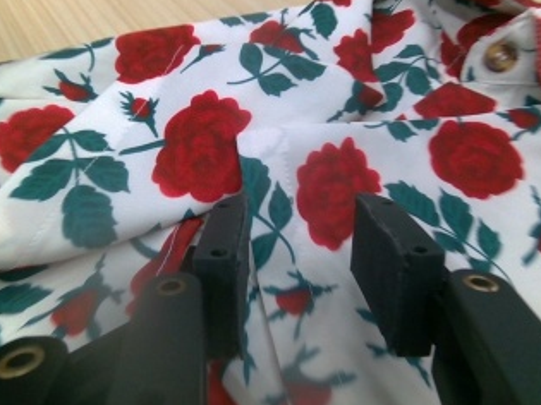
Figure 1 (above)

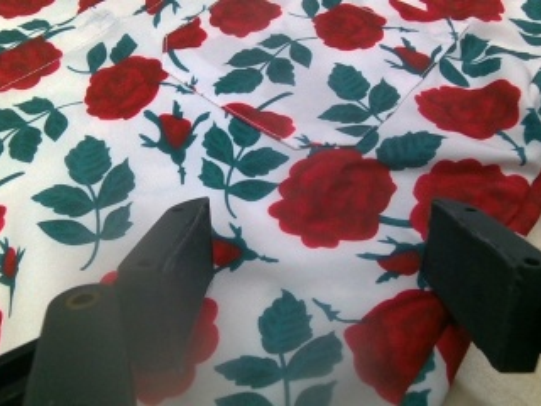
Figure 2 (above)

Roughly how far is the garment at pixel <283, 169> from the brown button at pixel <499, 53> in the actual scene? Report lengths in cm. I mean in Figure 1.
~11 centimeters
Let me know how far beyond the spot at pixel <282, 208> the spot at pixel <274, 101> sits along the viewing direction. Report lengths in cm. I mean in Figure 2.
Close to 2 centimeters.
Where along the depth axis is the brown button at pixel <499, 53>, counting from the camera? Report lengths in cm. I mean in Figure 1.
Somewhere near 15 centimeters.
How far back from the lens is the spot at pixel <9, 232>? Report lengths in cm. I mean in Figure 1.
Somewhere near 10 centimeters.
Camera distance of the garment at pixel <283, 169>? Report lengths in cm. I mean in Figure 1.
12 centimeters or so.
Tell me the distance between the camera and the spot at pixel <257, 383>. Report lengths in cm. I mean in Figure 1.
Roughly 10 centimeters.
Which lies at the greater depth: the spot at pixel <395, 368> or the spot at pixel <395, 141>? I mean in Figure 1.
My answer is the spot at pixel <395, 141>.
